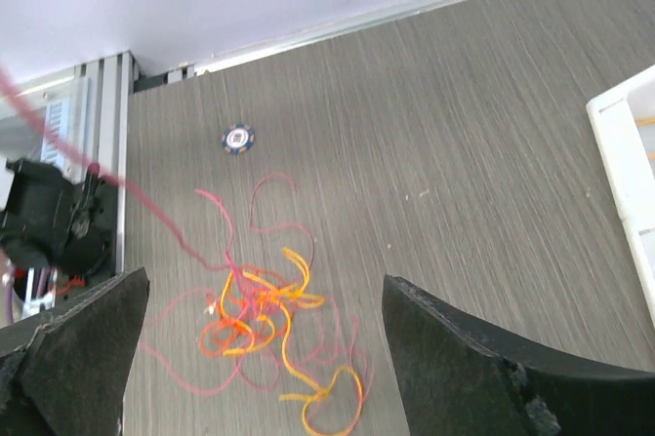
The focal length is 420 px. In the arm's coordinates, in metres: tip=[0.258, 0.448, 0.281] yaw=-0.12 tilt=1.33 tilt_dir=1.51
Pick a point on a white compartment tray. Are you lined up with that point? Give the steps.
White compartment tray: pixel (635, 146)
Spot straight below the gripper: (327, 376)
Offset right in the image ≈ 0.272 m
Offset up in the image ≈ 0.172 m
Image right, in the arm's axes = (cos(yaw), sin(yaw)) = (cos(-0.12), sin(-0.12)) = (0.993, -0.120)
Image up, in the arm's axes = (-sin(yaw), cos(yaw)) = (0.120, 0.993)
Move = offset right × image right + offset up × image up = 0.272 × (0.993, -0.120) + 0.172 × (0.120, 0.993) = (0.291, 0.138) m
Target = tip + move = (0.258, 0.448) + (0.291, 0.138) = (0.549, 0.586) m
Length of the move = √(0.291² + 0.138²) = 0.322 m
Lined up (within 0.02 m)? 0.322 ≥ 0.02, so no
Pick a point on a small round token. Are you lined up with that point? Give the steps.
Small round token: pixel (239, 138)
Spot straight below the gripper: (327, 376)
Offset right in the image ≈ -0.091 m
Offset up in the image ≈ 0.272 m
Image right, in the arm's axes = (cos(yaw), sin(yaw)) = (cos(-0.12), sin(-0.12)) = (0.993, -0.120)
Image up, in the arm's axes = (-sin(yaw), cos(yaw)) = (0.120, 0.993)
Move = offset right × image right + offset up × image up = -0.091 × (0.993, -0.120) + 0.272 × (0.120, 0.993) = (-0.058, 0.281) m
Target = tip + move = (0.258, 0.448) + (-0.058, 0.281) = (0.200, 0.729) m
Length of the move = √((-0.058)² + 0.281²) = 0.287 m
Lined up (within 0.02 m)? 0.287 ≥ 0.02, so no
